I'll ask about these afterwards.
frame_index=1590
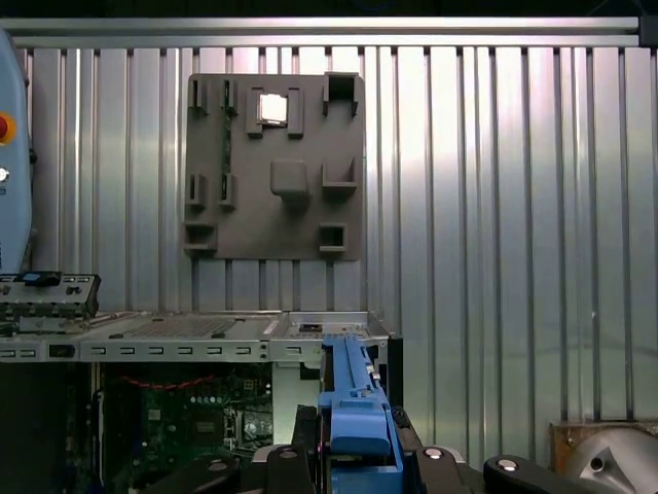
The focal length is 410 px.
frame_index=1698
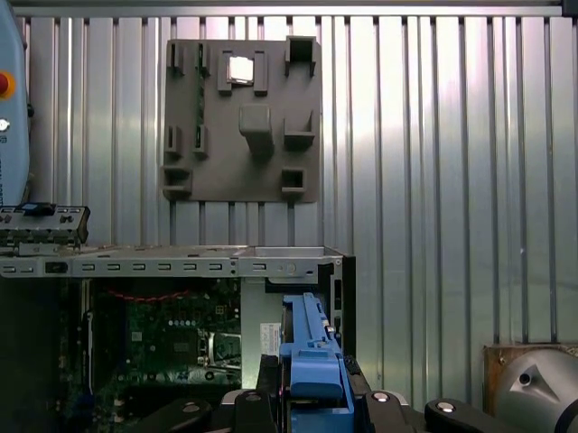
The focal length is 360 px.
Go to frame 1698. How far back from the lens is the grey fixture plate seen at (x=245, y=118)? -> 33.6 centimeters.
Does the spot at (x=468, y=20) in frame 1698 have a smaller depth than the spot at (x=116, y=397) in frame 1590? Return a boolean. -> False
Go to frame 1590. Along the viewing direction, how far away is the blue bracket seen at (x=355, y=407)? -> 13.4 centimeters.
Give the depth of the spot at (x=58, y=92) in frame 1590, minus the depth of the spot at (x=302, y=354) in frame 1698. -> 34.3 centimeters.
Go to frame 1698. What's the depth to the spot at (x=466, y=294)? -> 47.8 centimeters.
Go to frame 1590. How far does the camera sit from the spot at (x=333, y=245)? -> 45.3 centimeters.
